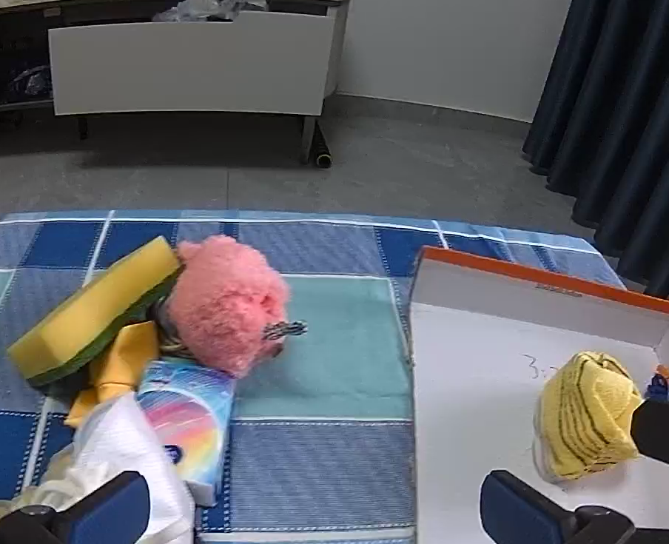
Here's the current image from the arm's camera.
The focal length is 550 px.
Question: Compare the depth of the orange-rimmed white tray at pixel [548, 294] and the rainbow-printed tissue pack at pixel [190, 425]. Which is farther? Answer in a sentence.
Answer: It would be the orange-rimmed white tray.

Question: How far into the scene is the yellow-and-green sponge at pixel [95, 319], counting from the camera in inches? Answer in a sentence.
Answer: It's 10.9 inches away.

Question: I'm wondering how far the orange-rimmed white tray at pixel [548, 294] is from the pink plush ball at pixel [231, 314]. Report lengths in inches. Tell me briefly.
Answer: Straight line: 9.5 inches.

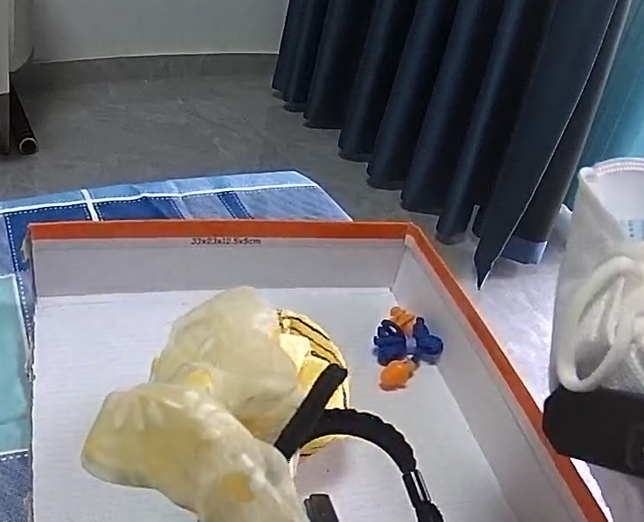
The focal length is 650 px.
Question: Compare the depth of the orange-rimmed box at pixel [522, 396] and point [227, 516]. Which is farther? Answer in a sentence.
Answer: It would be the orange-rimmed box at pixel [522, 396].

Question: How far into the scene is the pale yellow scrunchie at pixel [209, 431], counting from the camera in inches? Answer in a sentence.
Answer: It's 4.4 inches away.

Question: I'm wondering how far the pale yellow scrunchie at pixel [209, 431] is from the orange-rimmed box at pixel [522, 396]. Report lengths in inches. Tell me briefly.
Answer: Straight line: 9.0 inches.

